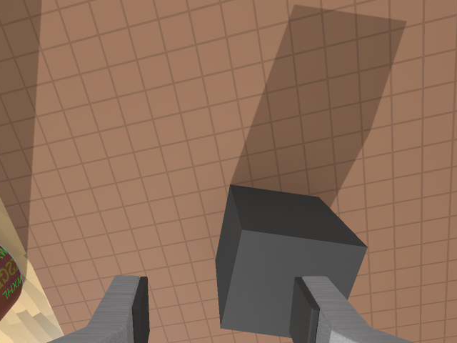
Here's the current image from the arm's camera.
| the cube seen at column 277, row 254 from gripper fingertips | 37 mm. |
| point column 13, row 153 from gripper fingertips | 146 mm. |
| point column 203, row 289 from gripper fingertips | 101 mm. |
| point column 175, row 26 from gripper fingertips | 130 mm. |
